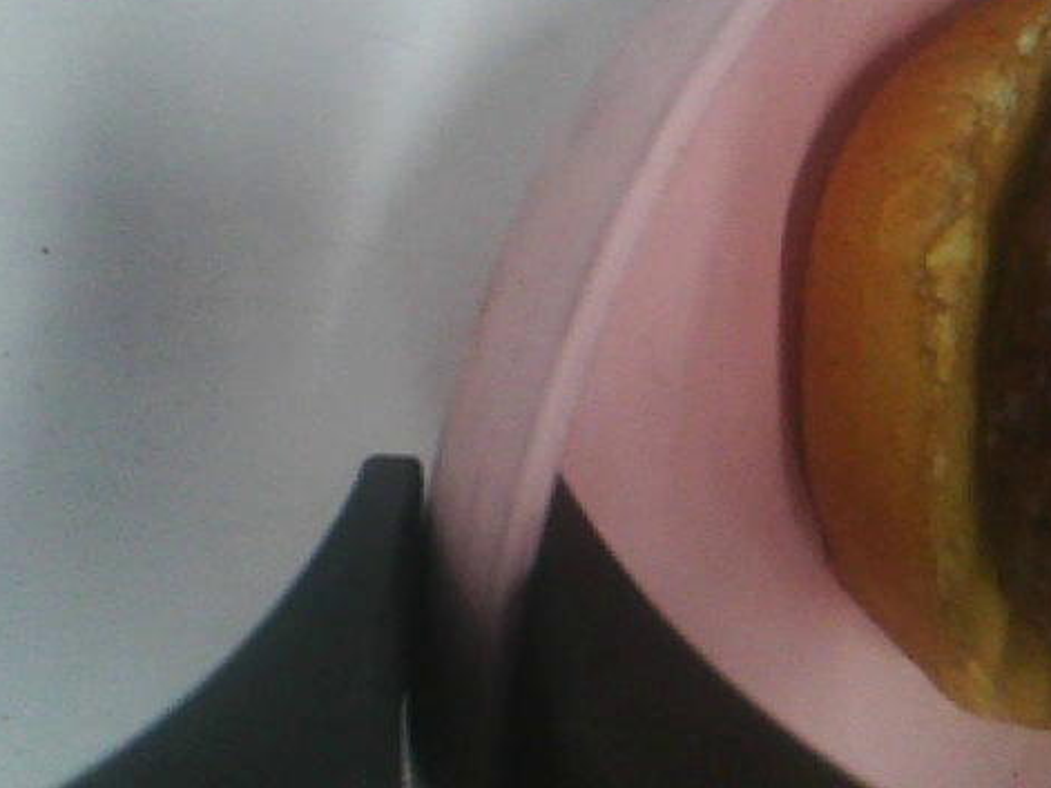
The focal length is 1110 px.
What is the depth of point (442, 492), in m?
0.099
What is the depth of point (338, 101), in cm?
18.3
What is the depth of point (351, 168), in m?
0.184
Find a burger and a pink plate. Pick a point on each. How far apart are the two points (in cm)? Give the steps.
Burger: at (991, 342), depth ≈ 13.2 cm
Pink plate: at (679, 333), depth ≈ 14.3 cm
Gap in the image plane ≈ 3.5 cm
Depth gap = 14.3 - 13.2 = 1.1 cm
Total distance = sqrt(gap in the image plane^2 + depth gap^2) = sqrt(3.5^2 + 1.1^2) = 3.7 cm
